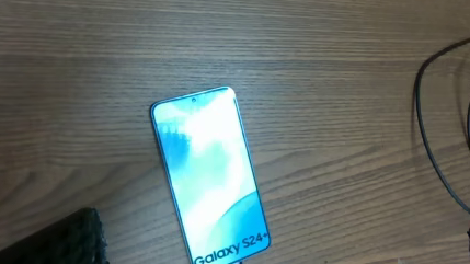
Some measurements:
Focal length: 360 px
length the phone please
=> 157 mm
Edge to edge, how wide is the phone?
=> 73 mm
